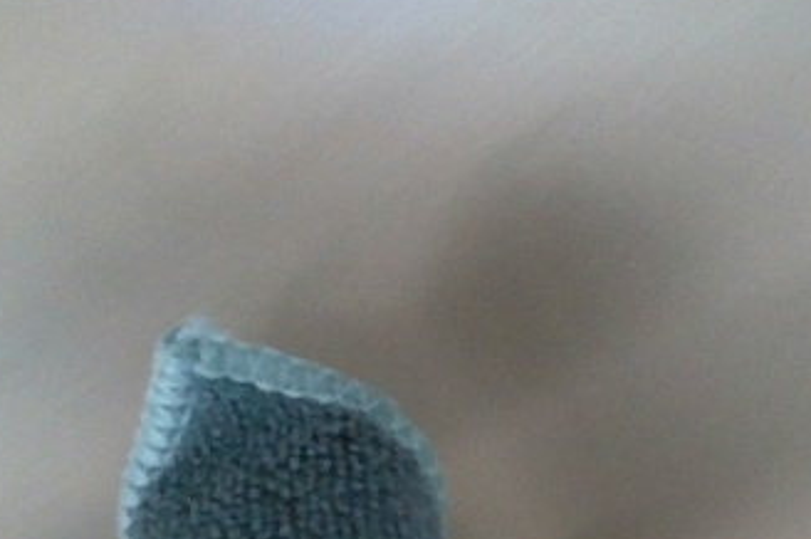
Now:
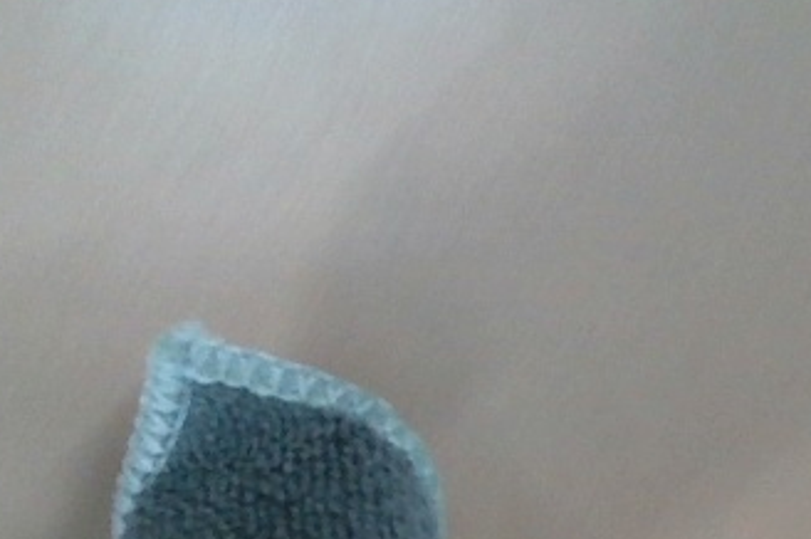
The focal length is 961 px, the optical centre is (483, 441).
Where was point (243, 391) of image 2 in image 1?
moved
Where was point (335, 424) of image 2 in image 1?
moved
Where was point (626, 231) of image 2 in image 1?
out of view
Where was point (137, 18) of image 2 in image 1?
out of view
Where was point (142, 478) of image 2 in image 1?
moved
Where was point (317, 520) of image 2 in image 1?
moved
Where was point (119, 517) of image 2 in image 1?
moved
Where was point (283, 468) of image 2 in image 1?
moved
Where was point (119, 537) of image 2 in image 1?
moved
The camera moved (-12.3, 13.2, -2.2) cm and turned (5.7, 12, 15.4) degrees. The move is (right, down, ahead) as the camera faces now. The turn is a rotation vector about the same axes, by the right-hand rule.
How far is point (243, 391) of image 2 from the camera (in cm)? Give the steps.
In image 1: it moved, so can't triangulate
Depth by eye ≈ 12.3 cm
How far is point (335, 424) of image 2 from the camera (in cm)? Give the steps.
In image 1: it moved, so can't triangulate
Depth by eye ≈ 12.2 cm
